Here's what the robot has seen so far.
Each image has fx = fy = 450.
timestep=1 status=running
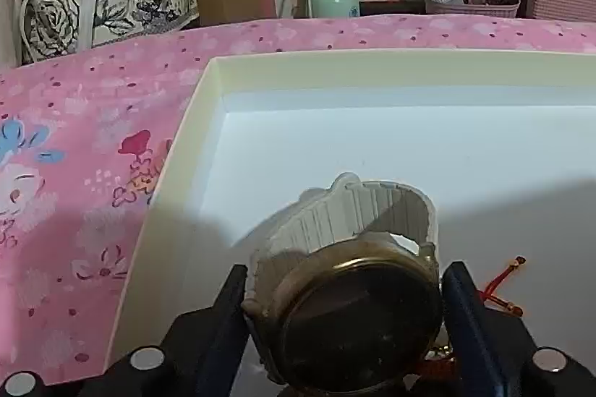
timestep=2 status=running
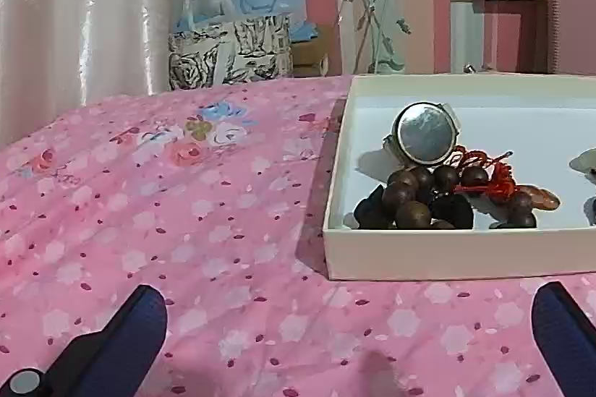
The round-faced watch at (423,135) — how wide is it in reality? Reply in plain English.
For the round-faced watch at (423,135), the width is 48 millimetres.
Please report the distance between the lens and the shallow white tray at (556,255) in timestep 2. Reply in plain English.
Judging by eye, the shallow white tray at (556,255) in timestep 2 is 215 millimetres from the camera.
